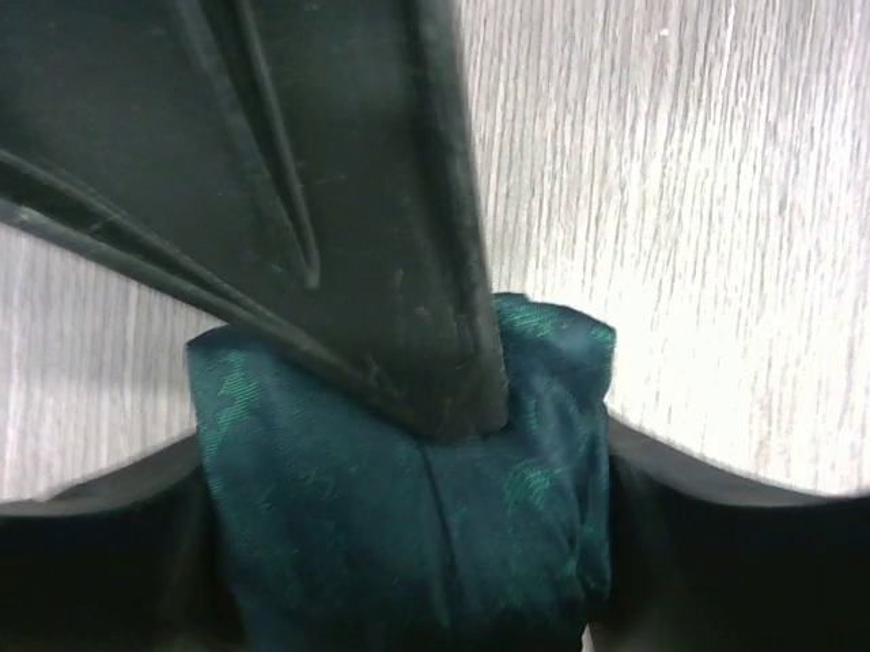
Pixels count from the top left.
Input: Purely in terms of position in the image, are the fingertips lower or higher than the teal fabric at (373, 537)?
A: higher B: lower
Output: A: higher
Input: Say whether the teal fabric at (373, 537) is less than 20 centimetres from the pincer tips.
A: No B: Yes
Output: B: Yes
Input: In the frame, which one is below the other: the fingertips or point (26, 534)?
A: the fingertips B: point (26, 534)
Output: B: point (26, 534)
